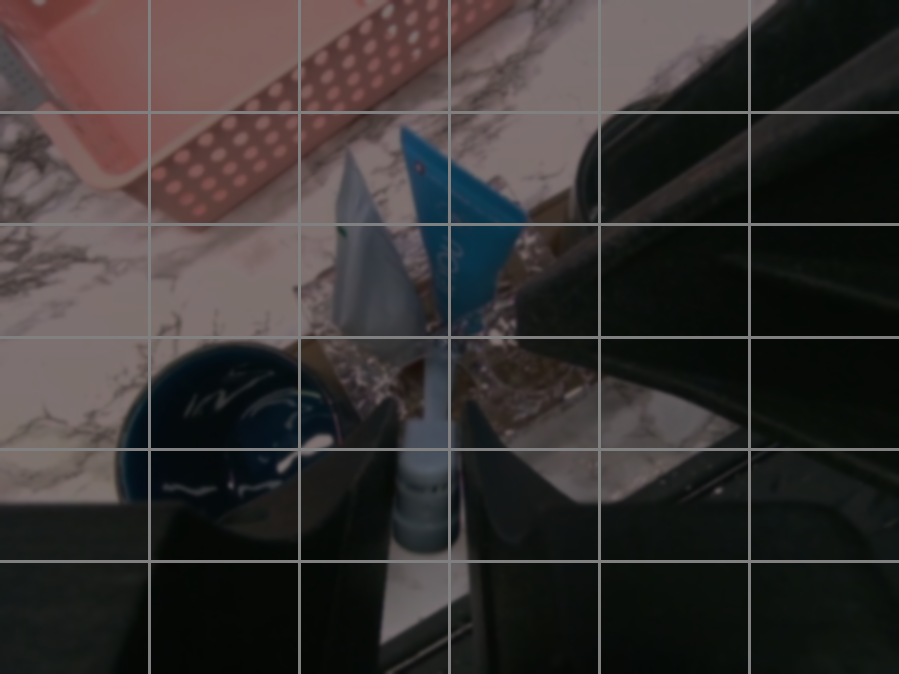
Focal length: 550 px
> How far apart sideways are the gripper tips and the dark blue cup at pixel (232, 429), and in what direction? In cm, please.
10.8 cm left
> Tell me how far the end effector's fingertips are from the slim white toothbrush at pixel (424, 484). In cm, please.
approximately 3.3 cm
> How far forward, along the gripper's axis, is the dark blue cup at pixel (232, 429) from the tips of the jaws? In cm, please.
approximately 6.7 cm
